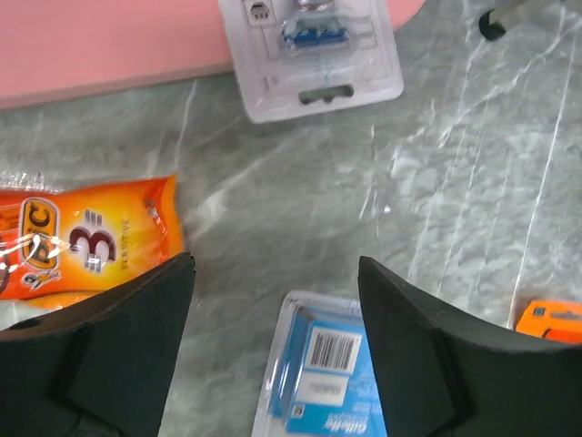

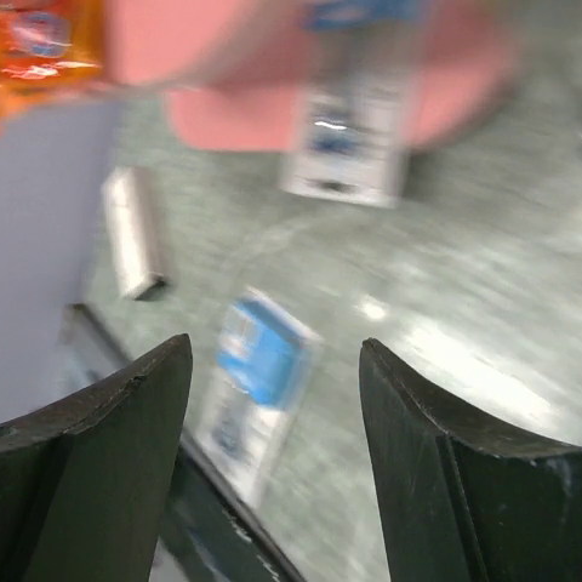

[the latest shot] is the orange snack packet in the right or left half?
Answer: left
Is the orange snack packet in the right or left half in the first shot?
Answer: left
